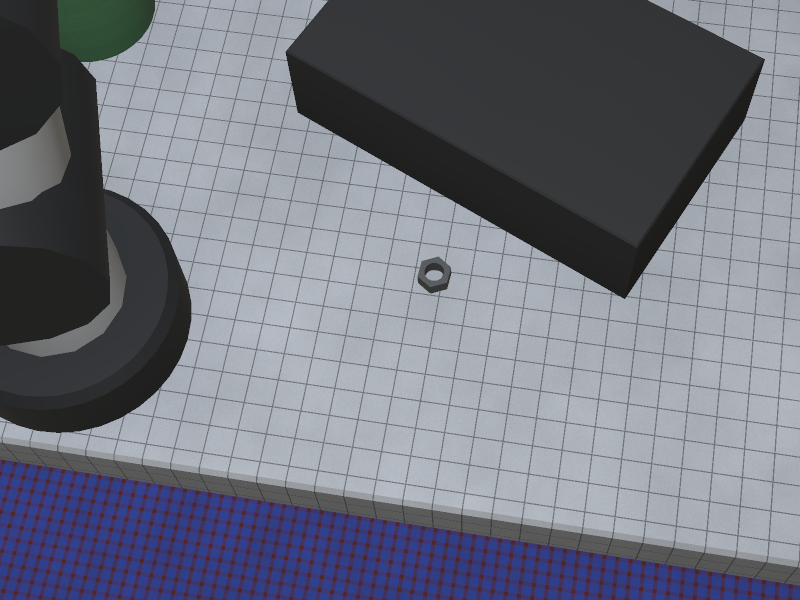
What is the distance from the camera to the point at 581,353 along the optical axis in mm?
585

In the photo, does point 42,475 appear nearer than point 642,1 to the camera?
No

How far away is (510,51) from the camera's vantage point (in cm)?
58.9

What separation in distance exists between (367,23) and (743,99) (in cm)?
16.1

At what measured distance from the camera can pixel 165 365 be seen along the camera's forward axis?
22.61 inches

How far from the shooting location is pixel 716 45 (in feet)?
1.92

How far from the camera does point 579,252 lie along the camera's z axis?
58.3 cm

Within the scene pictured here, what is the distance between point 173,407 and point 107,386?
0.04 m

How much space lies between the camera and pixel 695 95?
57.7 cm

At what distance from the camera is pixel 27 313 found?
492mm

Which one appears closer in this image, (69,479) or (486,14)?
(486,14)

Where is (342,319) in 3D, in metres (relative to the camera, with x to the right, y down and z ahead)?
(-0.024, 0.008, 0.596)

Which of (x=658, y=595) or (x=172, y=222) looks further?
(x=658, y=595)

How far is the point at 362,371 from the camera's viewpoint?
58.5 cm

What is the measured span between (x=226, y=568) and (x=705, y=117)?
1015 mm

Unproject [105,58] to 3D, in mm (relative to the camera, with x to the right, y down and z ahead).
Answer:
(-137, -112, 655)

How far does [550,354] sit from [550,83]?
0.367ft
